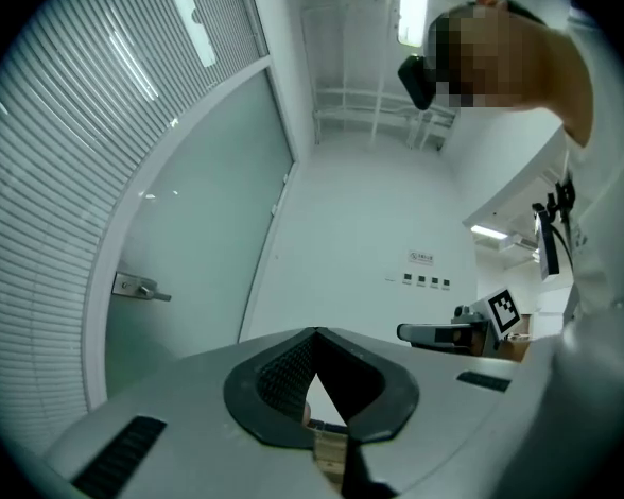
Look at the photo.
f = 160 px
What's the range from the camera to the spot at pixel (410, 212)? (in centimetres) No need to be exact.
Around 147 centimeters.
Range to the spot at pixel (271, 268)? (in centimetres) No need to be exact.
Around 136 centimeters.
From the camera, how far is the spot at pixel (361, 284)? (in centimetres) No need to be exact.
Around 126 centimeters.
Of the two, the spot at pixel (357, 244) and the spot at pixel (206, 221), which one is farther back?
The spot at pixel (357, 244).
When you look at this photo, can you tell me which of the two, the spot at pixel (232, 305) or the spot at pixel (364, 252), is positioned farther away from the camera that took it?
The spot at pixel (364, 252).
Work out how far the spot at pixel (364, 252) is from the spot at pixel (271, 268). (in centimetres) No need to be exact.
Around 83 centimeters.
